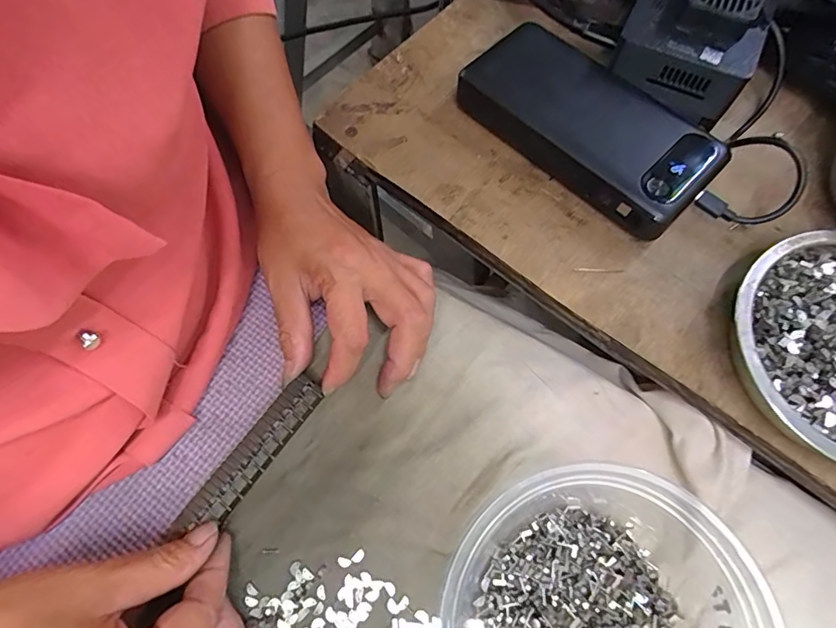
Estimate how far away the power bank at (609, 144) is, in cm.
30.1
